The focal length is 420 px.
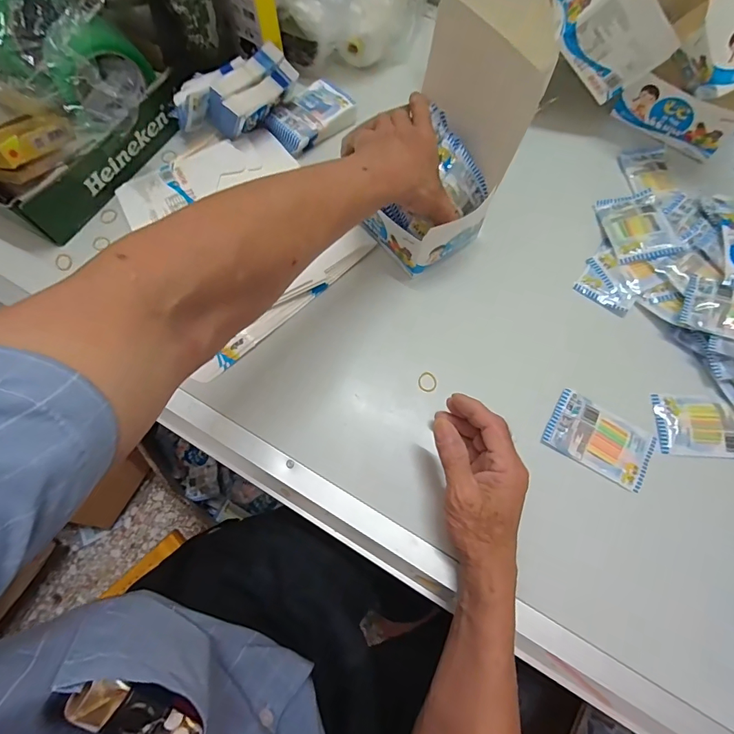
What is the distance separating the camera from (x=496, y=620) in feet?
1.042

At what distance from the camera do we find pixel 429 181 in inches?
14.58

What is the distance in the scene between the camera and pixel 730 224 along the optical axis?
17.92 inches

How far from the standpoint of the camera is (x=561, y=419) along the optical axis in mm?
423

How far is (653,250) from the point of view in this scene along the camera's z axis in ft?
1.526

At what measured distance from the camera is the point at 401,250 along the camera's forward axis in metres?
0.461

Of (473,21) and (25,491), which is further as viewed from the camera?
(473,21)

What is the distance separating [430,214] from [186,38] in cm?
37.6

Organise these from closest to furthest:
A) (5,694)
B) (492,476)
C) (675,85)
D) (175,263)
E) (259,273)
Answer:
(5,694), (175,263), (259,273), (492,476), (675,85)

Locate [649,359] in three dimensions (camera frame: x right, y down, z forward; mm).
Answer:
(323, -8, 475)

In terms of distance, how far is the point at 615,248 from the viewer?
19.07 inches

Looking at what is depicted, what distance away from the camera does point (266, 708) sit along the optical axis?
0.303m

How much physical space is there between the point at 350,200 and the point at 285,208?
0.063 m

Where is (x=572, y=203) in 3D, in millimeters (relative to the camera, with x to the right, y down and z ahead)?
(258, -206, 524)

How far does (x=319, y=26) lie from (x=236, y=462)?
550 mm

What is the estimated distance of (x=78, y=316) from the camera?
191 millimetres

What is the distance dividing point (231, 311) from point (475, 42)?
342 mm

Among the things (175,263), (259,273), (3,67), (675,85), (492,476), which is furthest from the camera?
(675,85)

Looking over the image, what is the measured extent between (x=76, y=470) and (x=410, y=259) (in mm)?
370

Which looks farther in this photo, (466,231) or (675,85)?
(675,85)

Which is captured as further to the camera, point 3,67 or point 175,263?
point 3,67

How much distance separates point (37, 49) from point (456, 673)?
68.5 centimetres

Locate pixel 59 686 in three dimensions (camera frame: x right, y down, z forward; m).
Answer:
(-0.122, 0.127, 0.165)
